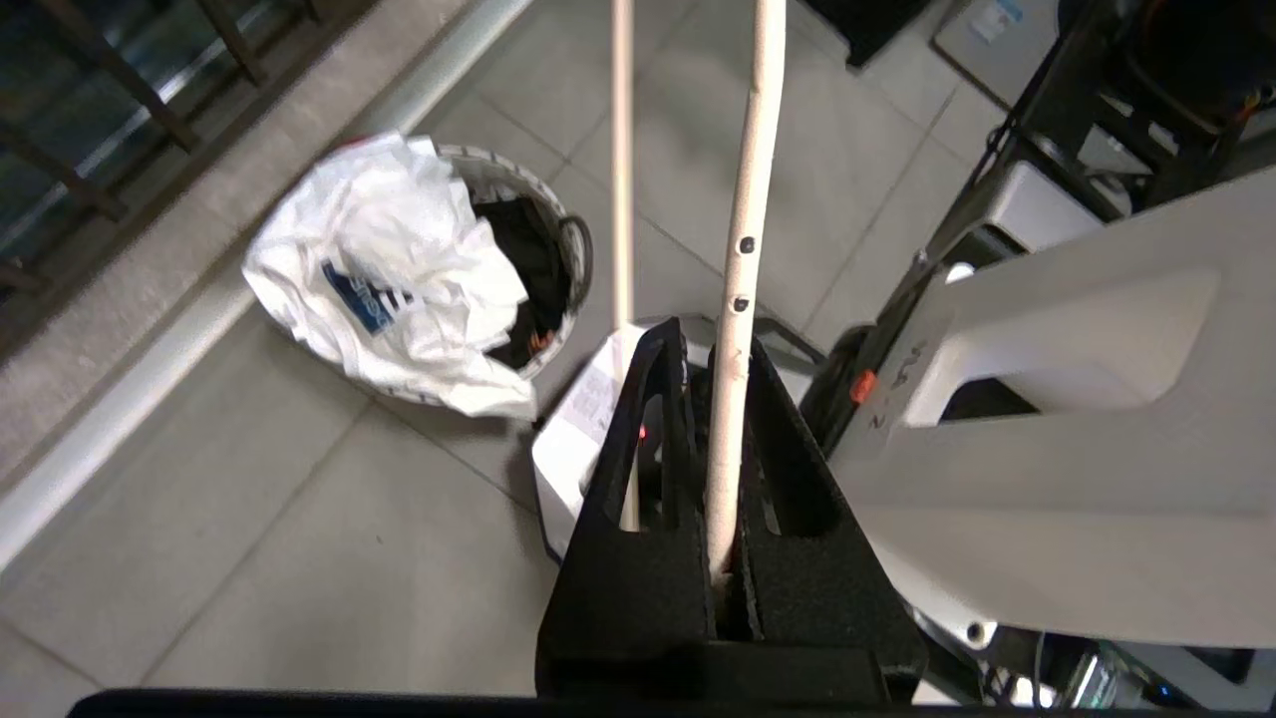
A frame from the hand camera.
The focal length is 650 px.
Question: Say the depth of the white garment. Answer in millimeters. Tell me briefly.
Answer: The white garment sits 798 mm from the camera.

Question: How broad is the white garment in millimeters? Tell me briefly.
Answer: Side to side, the width of the white garment is about 278 mm.

